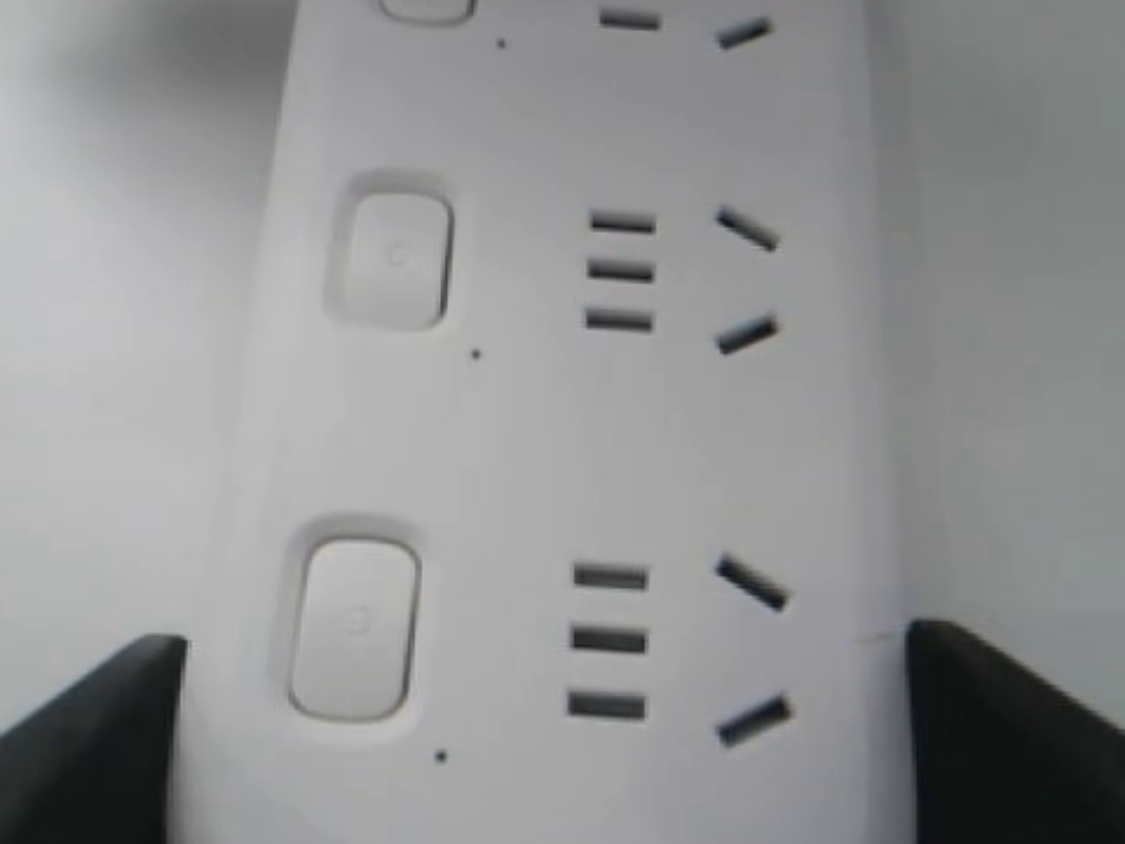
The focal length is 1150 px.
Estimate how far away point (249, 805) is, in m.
0.101
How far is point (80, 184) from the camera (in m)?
0.169
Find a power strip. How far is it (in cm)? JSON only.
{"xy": [566, 739], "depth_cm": 10.2}
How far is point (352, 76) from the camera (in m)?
0.129
